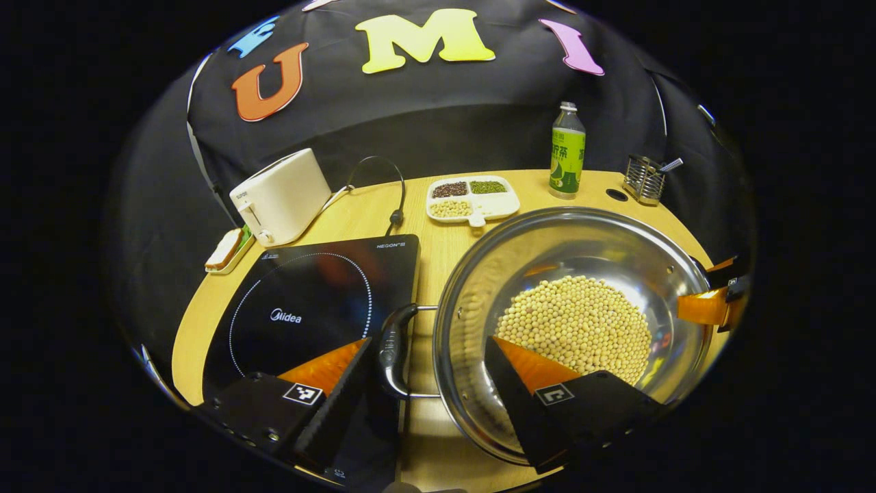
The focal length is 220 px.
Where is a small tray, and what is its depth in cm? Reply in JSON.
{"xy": [494, 206], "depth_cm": 33.3}
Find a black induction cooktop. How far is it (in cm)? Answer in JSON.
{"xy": [320, 292], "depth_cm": 19.9}
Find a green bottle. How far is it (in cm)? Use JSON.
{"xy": [570, 134], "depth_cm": 26.1}
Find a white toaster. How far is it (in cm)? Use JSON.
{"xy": [281, 197], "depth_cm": 31.4}
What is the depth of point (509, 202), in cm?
33.5
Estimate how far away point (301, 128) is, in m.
0.43
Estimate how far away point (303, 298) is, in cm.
19.2
